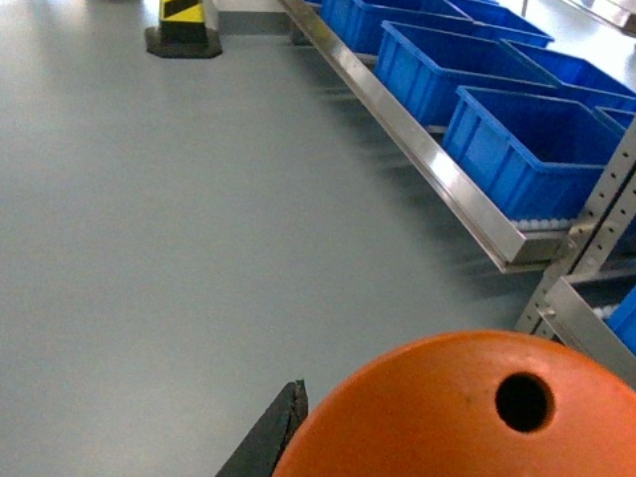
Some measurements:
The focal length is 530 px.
(1) Where along the depth axis is the orange cap at (x=491, y=464), counting from the camera? [metres]
Solution: Around 0.073m
(2) What distance separates the spot at pixel (x=470, y=57) from the camera? [metres]
Solution: Around 1.888m
(3) From the camera, how far is the spot at pixel (x=580, y=407)? [metres]
Solution: Around 0.074m
(4) Which has the larger depth value, the spot at pixel (x=479, y=233) or the spot at pixel (x=436, y=96)?
Solution: The spot at pixel (x=436, y=96)
(5) What's the depth to the spot at pixel (x=535, y=467)? [metres]
Solution: Around 0.072m
